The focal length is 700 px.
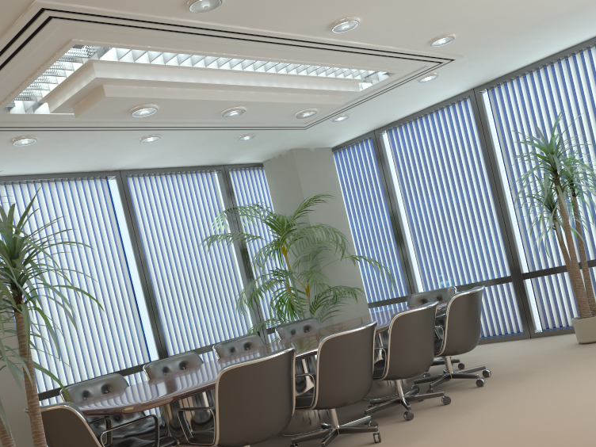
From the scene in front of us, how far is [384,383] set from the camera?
6646 millimetres

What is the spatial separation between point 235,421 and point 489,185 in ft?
17.6

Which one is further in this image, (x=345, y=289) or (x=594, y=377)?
(x=345, y=289)

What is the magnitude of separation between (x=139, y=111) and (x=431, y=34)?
254 cm

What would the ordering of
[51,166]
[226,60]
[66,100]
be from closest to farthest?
[66,100], [226,60], [51,166]

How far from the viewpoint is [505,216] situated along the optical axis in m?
8.38

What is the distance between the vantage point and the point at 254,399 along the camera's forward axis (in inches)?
168

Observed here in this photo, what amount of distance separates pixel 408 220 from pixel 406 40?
12.1 feet

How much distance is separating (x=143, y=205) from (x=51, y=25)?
4461 mm

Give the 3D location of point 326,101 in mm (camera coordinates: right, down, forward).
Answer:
(264, -1141, 6806)

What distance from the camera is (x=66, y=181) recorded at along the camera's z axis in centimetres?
784

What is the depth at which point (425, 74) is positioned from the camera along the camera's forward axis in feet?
24.0

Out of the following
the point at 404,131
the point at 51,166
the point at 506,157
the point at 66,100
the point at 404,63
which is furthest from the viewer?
the point at 404,131

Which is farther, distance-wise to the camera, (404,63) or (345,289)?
(345,289)

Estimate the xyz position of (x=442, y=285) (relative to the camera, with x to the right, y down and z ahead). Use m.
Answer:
(1.90, 0.82, 9.22)

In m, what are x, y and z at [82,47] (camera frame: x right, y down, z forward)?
(-1.40, -1.13, 4.63)

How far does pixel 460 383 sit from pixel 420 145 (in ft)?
12.3

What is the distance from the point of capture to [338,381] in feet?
15.9

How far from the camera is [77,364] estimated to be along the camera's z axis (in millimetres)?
7421

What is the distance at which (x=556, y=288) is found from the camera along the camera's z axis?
26.7 feet

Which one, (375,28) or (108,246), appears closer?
(375,28)

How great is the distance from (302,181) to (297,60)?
360 centimetres

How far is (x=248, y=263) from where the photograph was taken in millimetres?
9313
